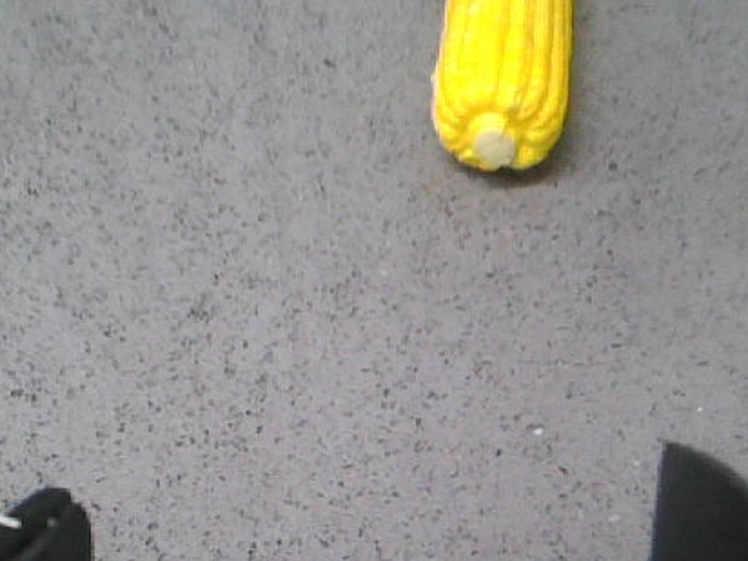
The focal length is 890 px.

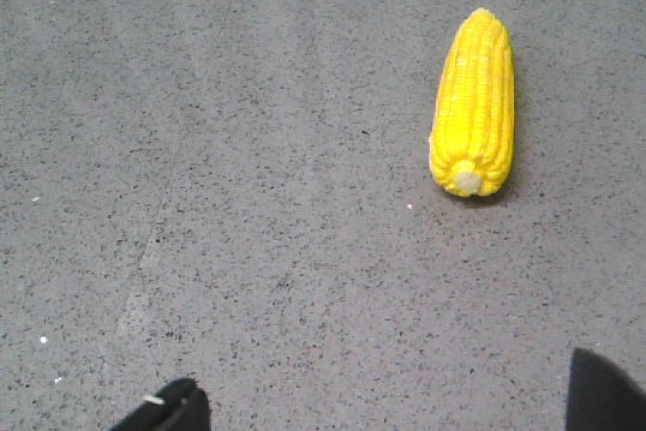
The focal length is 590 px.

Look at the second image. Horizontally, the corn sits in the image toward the right.
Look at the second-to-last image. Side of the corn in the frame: right.
